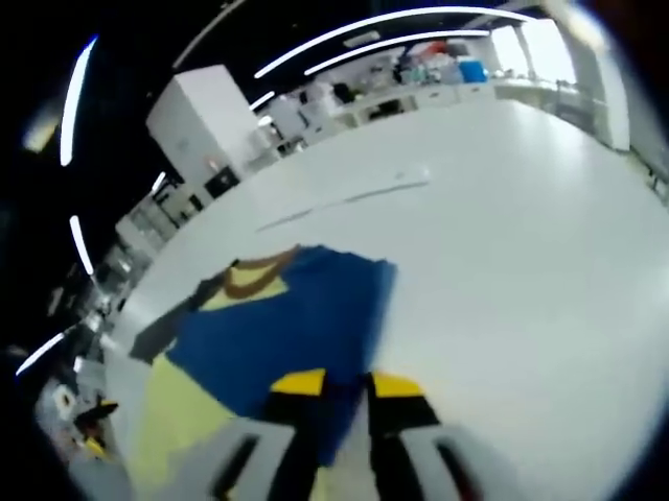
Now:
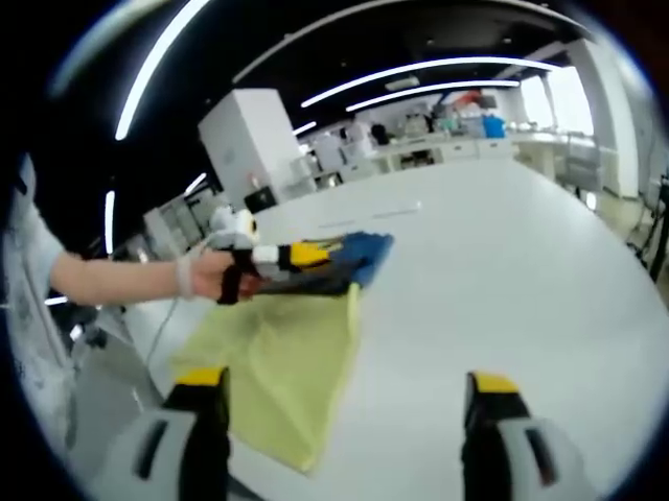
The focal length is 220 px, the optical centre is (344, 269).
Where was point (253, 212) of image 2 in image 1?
[215, 197]
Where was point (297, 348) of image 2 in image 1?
out of view
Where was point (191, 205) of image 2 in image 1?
[161, 201]
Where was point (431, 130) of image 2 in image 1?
[398, 82]
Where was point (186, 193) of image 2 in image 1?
[152, 192]
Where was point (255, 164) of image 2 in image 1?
[211, 146]
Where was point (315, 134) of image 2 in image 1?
[272, 102]
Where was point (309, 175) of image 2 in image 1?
[271, 146]
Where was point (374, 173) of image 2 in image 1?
[341, 130]
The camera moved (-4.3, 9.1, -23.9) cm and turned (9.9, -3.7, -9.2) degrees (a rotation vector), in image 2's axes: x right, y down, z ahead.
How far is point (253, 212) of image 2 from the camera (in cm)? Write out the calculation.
Match in image 1: (215, 197)
Lens distortion: too large to triangulate
Estimated depth ≈ 276.9 cm
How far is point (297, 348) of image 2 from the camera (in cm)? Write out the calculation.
Match in image 1: out of view, so can't triangulate
Estimated depth ≈ 25.7 cm
